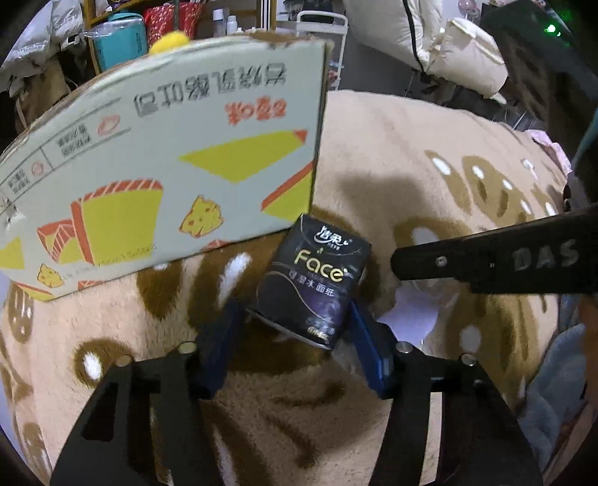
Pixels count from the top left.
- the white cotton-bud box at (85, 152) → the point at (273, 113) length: not in this picture
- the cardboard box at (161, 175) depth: 82 millimetres
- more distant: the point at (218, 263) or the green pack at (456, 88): not visible
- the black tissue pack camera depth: 116 millimetres
